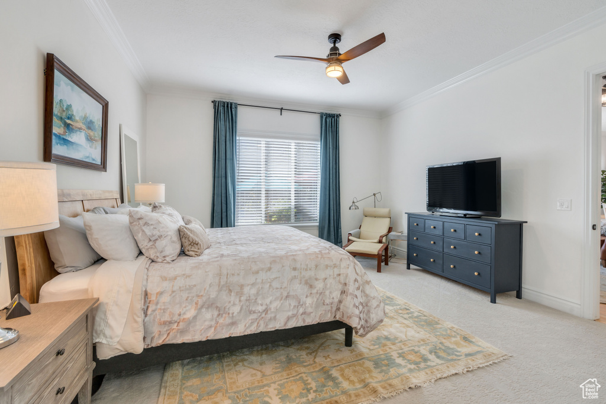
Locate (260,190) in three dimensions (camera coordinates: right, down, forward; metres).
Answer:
(-0.76, -0.20, 5.11)

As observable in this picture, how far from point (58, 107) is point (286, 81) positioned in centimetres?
288

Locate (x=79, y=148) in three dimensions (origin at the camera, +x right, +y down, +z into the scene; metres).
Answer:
(-1.80, -0.43, 2.29)

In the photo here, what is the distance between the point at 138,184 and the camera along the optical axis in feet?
10.9

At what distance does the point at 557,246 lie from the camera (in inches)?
116

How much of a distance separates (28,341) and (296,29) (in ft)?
9.96

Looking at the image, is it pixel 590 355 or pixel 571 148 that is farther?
pixel 571 148

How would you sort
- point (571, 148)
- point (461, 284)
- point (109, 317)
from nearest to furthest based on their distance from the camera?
point (109, 317) < point (571, 148) < point (461, 284)

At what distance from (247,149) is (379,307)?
3.71 metres

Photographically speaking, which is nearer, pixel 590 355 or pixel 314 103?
pixel 590 355

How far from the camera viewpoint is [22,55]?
1607 mm

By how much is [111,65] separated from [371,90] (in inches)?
138

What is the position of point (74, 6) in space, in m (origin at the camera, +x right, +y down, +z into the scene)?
(-1.75, -1.49, 2.17)

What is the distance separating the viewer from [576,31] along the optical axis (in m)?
2.76

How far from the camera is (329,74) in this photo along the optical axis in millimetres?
2910

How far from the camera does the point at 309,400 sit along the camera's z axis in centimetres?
161

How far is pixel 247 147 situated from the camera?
5.01m

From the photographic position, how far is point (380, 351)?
2.11m

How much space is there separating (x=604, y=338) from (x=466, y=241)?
1361mm

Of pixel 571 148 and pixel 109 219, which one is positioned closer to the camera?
pixel 109 219

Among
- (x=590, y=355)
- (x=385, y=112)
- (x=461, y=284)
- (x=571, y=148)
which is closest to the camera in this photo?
(x=590, y=355)

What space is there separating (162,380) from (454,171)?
3864 millimetres

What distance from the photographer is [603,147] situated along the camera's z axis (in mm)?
6297
